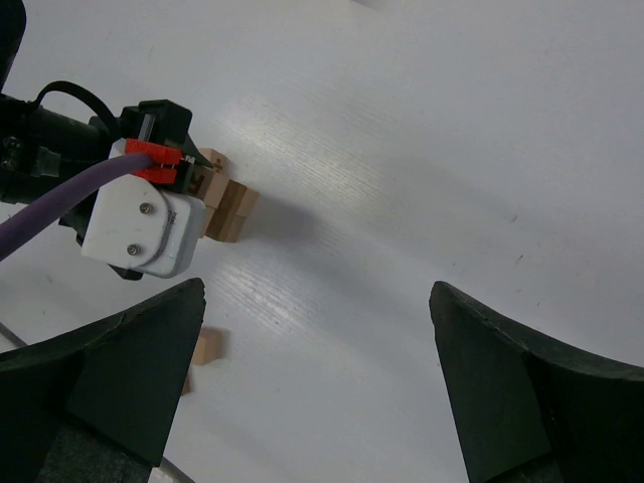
Say the depth of point (413, 349). I need it in inches. Reply in plain English. -> It's roughly 14.8 inches from the lens.
Say the depth of point (451, 315). I need it in inches. Reply in plain English. -> It's roughly 4.8 inches from the lens.
Say the depth of point (521, 92). I need it in inches. Reply in plain English. -> It's roughly 14.4 inches from the lens.
Say the depth of point (244, 60). I need it in inches. Reply in plain English. -> It's roughly 16.9 inches from the lens.
Say the depth of point (558, 415). I need it in inches. Reply in plain English. -> It's roughly 2.5 inches from the lens.
Say the depth of point (277, 257). I need it in inches. Reply in plain English. -> It's roughly 16.2 inches from the lens.
From where this photo was taken, how far away is point (429, 195) in inches? Reply in plain English. -> 15.0 inches from the camera.
